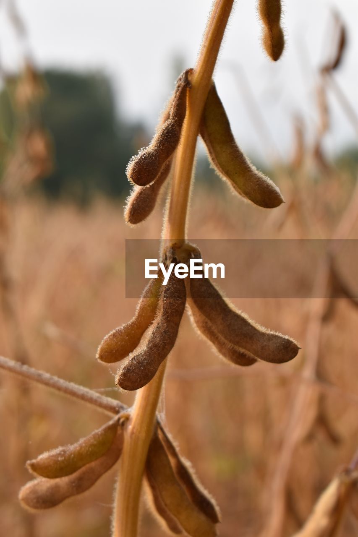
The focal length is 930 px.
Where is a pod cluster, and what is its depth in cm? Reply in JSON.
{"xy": [204, 316], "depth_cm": 31.8}
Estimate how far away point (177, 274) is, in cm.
31.3
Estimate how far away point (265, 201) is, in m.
0.313
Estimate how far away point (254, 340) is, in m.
0.308
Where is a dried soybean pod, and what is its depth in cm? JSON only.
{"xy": [233, 156], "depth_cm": 31.8}
